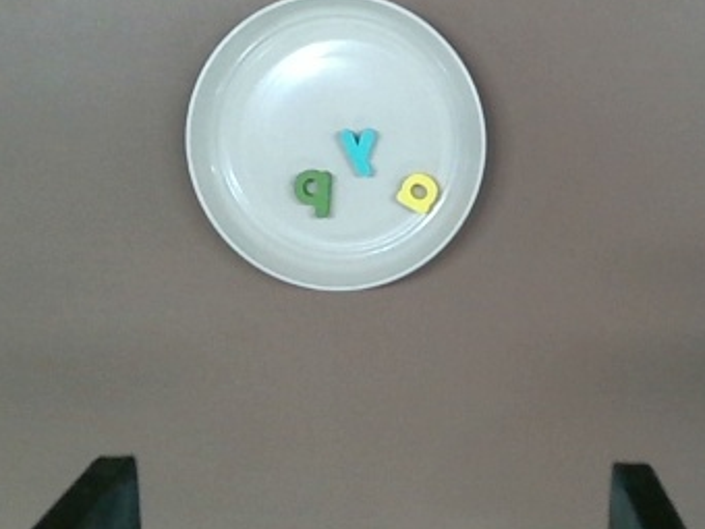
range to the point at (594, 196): 21 inches
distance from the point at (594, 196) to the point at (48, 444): 17 inches
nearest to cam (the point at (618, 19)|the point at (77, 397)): the point at (618, 19)
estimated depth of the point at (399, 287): 23 inches
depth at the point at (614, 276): 22 inches
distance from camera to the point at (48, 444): 25 inches
